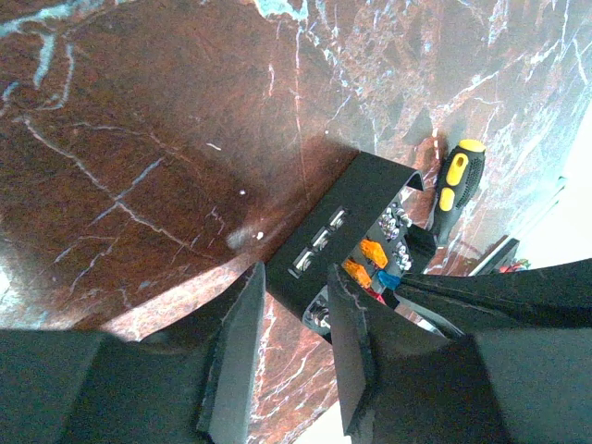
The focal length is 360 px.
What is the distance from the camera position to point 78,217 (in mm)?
105

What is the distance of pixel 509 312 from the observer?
139mm

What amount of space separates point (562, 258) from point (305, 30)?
2.473ft

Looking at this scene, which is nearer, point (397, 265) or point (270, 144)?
point (270, 144)

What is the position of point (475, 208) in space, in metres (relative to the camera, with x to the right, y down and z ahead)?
(0.172, -0.014, 0.347)

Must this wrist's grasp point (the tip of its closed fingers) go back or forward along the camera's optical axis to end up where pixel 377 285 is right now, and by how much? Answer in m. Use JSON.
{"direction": "forward", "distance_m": 0.053}

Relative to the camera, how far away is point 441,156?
250 mm

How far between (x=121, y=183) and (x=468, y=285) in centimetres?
14.1

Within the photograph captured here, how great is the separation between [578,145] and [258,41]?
62.4 centimetres

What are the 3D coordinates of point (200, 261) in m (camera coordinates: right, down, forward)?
(-0.038, 0.015, 0.143)

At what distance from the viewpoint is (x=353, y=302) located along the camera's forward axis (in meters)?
0.100

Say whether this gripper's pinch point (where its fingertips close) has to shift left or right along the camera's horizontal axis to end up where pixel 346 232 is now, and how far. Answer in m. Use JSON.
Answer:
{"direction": "right", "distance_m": 0.028}

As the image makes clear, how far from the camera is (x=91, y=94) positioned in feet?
0.311

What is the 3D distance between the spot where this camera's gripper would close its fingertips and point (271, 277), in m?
0.018

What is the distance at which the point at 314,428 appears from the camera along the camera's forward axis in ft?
0.972

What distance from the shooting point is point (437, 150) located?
0.797 feet

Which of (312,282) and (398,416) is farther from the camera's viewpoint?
(312,282)

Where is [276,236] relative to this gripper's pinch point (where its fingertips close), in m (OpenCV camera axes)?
(-0.003, -0.012, 0.018)

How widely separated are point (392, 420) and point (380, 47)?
15.4 cm

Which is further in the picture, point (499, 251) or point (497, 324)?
point (499, 251)

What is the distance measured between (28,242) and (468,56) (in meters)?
0.241

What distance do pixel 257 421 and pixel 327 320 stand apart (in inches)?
3.70

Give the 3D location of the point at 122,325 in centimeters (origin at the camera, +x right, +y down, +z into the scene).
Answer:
(-6.3, 3.7, 13.1)

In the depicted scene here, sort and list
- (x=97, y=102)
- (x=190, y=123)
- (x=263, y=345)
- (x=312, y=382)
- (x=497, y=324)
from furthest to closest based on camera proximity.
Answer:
(x=312, y=382) > (x=263, y=345) > (x=497, y=324) > (x=190, y=123) > (x=97, y=102)

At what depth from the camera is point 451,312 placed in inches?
6.09

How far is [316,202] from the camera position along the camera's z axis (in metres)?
0.178

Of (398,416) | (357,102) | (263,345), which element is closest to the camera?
(398,416)
